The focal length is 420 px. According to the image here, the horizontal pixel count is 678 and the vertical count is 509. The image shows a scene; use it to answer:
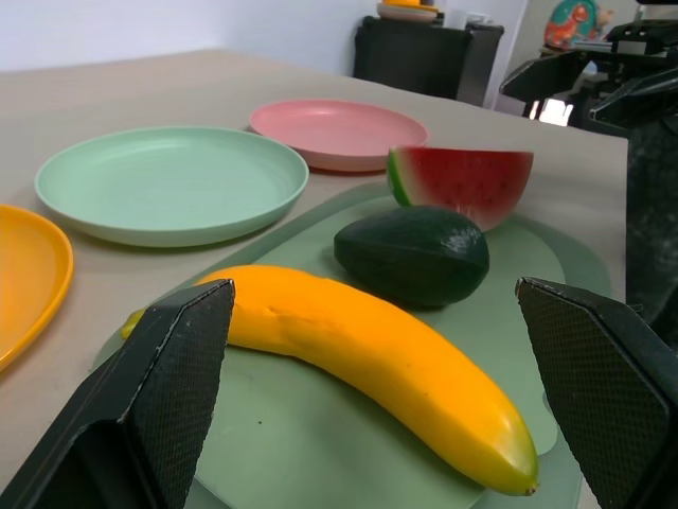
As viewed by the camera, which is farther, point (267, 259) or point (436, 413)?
point (267, 259)

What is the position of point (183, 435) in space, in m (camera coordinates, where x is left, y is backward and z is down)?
(0.027, -0.070, 0.031)

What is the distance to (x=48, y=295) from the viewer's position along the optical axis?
0.691 feet

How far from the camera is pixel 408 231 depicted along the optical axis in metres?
0.22

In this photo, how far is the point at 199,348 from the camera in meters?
0.08

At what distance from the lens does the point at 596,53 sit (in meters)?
0.26

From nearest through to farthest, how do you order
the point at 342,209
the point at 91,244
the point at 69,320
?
the point at 69,320 < the point at 91,244 < the point at 342,209

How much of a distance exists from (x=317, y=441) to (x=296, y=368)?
0.125 ft

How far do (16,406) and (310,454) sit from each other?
0.12 metres

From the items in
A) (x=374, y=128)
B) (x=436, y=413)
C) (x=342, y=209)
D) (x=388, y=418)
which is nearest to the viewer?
(x=436, y=413)

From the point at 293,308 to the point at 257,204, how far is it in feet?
0.52

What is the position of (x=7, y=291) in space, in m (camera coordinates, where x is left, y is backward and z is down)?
(0.176, -0.214, 0.018)

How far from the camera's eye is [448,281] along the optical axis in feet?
0.71

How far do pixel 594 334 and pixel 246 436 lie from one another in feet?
0.45

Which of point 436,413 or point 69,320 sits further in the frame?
point 69,320

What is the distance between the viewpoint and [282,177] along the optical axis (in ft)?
1.16

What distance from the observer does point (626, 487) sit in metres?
0.06

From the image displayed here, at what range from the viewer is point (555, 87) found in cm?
28.6

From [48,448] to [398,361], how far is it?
0.13 m

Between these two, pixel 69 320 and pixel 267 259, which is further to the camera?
pixel 267 259

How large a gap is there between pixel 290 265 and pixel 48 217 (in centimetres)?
17.1

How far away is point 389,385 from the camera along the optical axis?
0.16 meters

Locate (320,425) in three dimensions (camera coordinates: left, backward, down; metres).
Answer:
(0.009, -0.171, 0.070)
